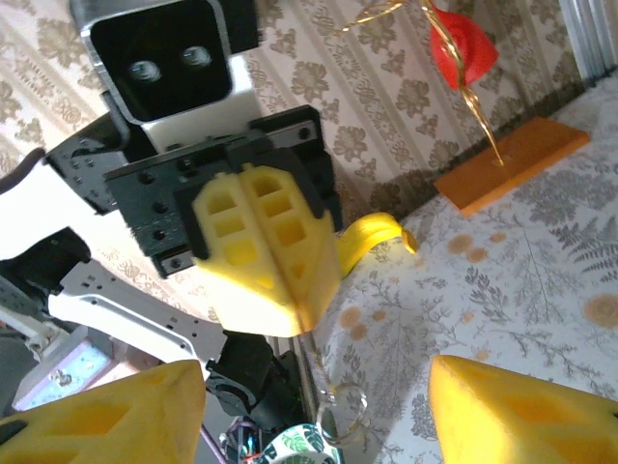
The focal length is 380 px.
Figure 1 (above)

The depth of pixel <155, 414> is 6.7 centimetres.
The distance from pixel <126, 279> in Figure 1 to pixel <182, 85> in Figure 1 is 70.0 centimetres.
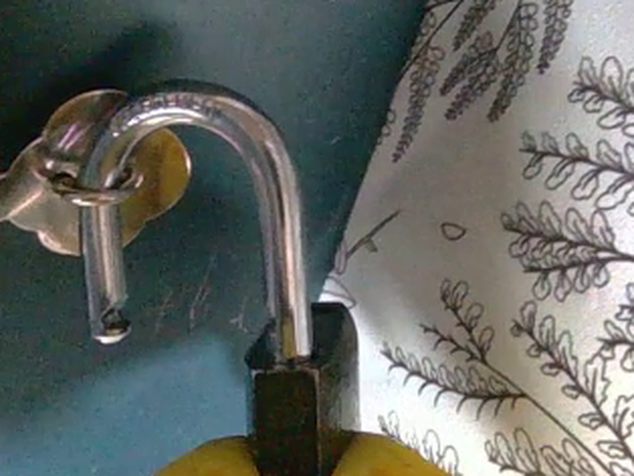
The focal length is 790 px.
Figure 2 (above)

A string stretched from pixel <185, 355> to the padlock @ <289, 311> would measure 3.5 centimetres.
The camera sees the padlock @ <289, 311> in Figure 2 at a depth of 8.5 centimetres.
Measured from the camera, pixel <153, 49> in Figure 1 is 12.5 centimetres away.
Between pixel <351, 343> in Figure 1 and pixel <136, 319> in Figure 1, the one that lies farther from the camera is pixel <351, 343> in Figure 1.
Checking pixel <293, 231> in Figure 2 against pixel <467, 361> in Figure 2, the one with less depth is pixel <293, 231> in Figure 2.
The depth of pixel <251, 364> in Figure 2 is 8.6 centimetres.
